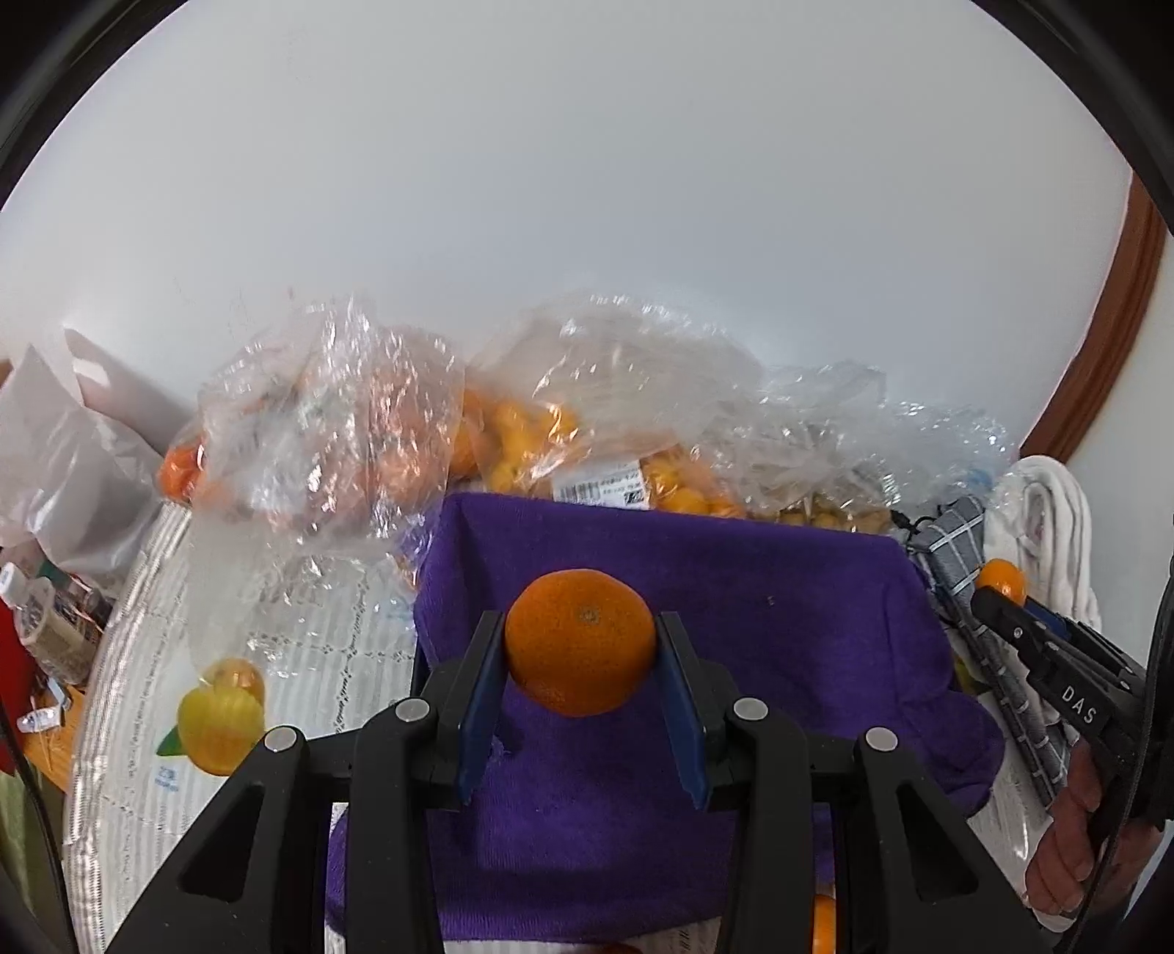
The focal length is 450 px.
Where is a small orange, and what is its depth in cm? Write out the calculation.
Position in the image: (580, 634)
Edge pixels: (518, 598), (639, 685)
Span in pixels = √((639 − 518)² + (685 − 598)²) = 149 px
Real span ≈ 3.7 cm
Distance from the camera = focal length × real span ÷ span in pixels = 450 × 3.7 ÷ 149 = 11.2 cm
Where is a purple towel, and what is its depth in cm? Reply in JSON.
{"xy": [580, 836], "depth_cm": 15.8}
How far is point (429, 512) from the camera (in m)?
0.23
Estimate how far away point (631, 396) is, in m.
0.27
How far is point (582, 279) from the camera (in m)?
0.28
